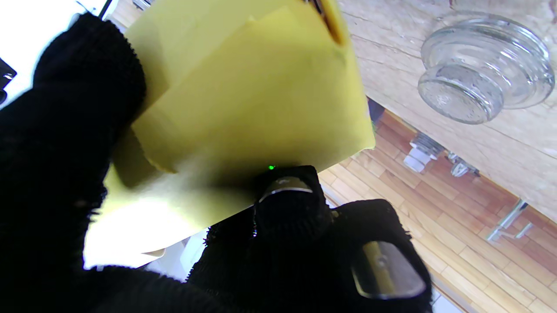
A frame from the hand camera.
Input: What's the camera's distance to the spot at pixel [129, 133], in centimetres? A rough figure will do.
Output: Around 8 centimetres.
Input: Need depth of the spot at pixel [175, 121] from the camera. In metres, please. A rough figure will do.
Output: Around 0.08 metres.
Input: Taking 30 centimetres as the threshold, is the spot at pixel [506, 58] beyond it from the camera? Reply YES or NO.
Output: NO.
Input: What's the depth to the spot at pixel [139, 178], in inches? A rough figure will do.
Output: Around 3 inches.
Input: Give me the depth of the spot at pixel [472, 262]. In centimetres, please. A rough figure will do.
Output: Around 48 centimetres.
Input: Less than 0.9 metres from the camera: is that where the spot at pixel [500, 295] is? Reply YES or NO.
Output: YES.
